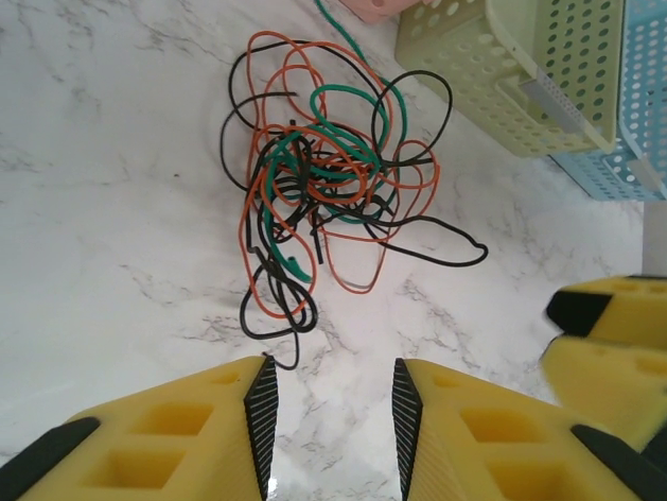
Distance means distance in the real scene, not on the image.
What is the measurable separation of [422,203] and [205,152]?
175 mm

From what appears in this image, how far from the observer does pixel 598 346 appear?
0.134 meters

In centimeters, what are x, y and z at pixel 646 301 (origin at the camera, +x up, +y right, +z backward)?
(-2.1, 12.7, -16.6)

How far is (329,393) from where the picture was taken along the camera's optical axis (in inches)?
10.26

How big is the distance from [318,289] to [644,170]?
377mm

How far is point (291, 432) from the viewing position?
0.242m

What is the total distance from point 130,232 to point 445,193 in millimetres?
244

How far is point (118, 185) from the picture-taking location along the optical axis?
18.9 centimetres

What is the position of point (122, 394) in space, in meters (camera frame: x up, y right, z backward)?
(-0.066, -0.096, -0.187)

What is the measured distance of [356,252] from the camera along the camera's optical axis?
0.279 m

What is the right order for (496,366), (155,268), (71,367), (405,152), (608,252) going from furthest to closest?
(608,252), (496,366), (405,152), (155,268), (71,367)

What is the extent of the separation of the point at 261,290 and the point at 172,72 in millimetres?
121

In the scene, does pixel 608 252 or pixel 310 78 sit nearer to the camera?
pixel 310 78

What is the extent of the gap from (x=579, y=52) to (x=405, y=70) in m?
0.212

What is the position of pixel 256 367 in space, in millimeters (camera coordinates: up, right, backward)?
(-24, -16, -84)

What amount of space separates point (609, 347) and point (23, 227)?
22.2cm

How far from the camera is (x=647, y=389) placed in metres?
0.112

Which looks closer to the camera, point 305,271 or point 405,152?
point 305,271

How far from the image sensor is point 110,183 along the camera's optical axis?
0.187m

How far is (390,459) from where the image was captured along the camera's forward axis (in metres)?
0.293

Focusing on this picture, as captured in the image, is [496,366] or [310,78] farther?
[496,366]

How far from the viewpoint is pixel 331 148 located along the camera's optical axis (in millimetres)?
251

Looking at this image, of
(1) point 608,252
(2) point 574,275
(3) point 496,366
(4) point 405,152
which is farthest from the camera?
(1) point 608,252
